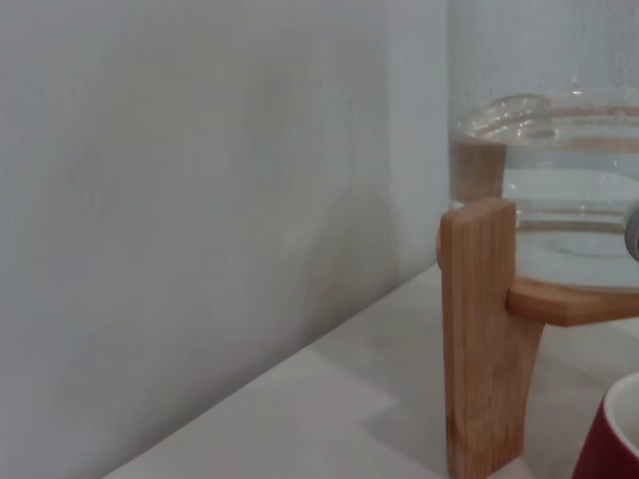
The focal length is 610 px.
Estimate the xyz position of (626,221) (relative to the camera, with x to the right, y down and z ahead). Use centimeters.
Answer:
(12.8, -0.9, 25.0)

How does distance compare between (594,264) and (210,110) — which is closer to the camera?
(594,264)

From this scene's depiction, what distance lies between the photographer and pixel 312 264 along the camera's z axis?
17.07 inches

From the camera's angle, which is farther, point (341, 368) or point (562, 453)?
point (341, 368)

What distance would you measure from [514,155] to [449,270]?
5.8 cm

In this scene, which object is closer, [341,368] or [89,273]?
[89,273]

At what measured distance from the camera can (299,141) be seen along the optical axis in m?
0.396

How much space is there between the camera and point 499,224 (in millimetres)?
261

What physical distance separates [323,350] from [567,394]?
6.18 inches

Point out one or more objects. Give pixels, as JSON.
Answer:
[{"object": "cup", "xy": [611, 439]}]

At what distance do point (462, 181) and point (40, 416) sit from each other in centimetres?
24.4

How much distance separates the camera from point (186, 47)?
323 mm

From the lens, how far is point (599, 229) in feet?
0.848

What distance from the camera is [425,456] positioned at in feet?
1.067

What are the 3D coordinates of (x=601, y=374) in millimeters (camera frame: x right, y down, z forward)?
(176, 81, 375)

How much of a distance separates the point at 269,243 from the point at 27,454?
0.592ft

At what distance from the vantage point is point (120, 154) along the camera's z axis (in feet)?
1.021

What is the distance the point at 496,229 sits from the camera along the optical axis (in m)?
0.261
